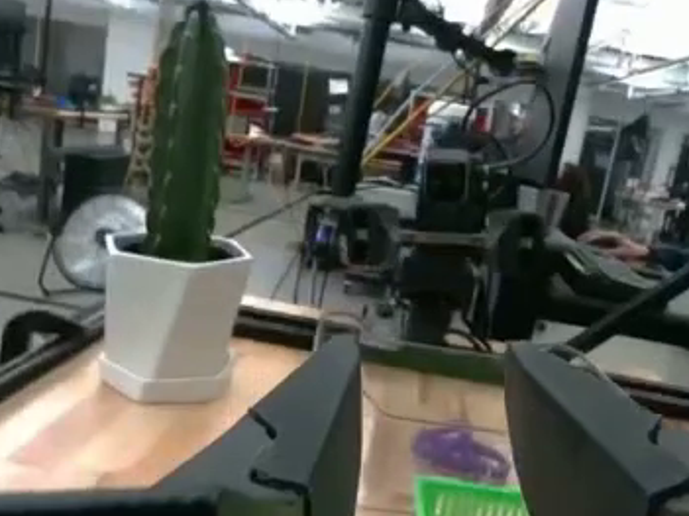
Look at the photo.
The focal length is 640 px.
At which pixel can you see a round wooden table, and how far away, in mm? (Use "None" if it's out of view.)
None
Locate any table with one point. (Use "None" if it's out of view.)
(311, 414)
